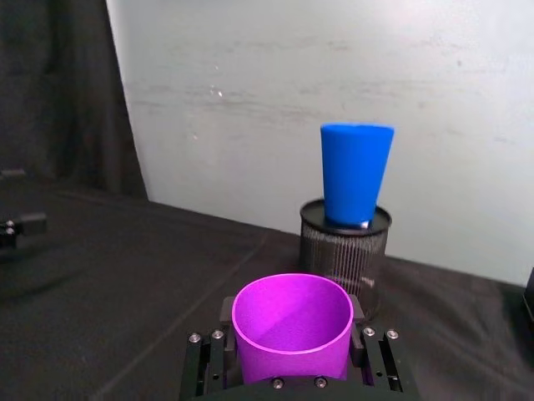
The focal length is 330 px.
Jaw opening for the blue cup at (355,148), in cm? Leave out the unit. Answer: 5.0
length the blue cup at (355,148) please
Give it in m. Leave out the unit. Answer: 0.096
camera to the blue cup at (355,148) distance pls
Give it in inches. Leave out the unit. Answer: 10.2
